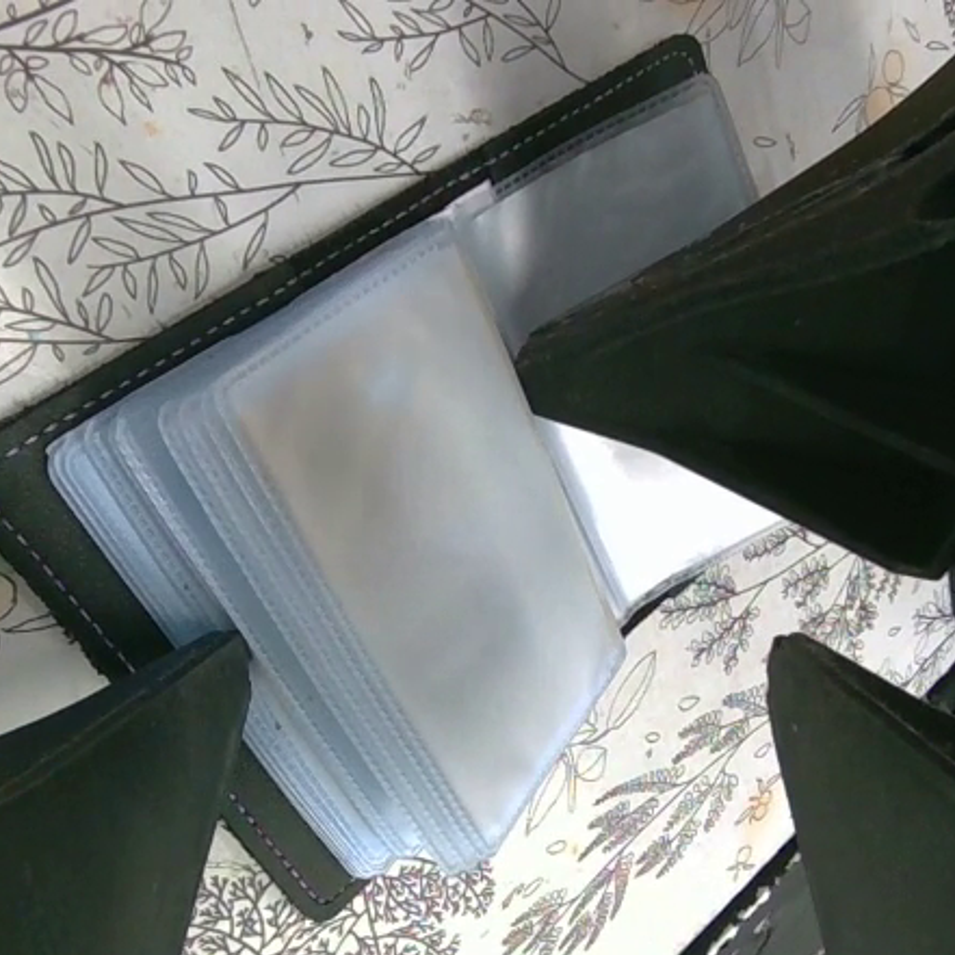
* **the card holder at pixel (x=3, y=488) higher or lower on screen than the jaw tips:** higher
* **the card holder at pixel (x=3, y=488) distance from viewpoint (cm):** 13
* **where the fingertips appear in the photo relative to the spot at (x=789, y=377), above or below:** below
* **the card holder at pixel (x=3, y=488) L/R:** left
